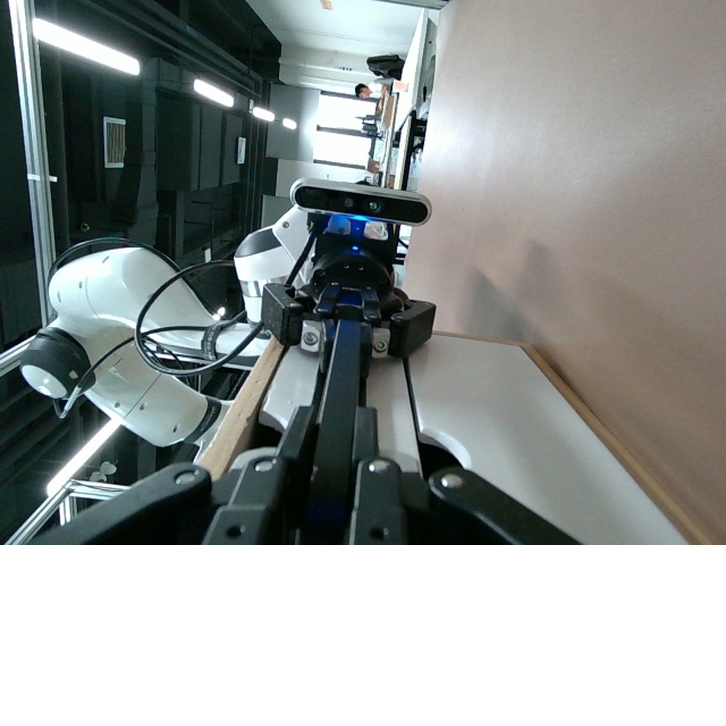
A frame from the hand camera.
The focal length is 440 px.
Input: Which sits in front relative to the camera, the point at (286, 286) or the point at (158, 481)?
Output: The point at (158, 481).
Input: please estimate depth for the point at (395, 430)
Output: 20 cm.
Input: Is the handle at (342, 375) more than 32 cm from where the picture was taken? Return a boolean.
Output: False
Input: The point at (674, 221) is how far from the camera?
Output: 22 cm.
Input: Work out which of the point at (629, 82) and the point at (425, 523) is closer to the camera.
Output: The point at (425, 523).
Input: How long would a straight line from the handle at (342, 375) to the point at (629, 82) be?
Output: 25 cm.
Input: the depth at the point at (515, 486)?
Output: 18 cm.
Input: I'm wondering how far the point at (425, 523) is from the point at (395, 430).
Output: 9 cm.
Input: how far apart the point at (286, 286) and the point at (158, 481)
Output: 20 cm.
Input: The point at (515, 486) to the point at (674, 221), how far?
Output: 15 cm.
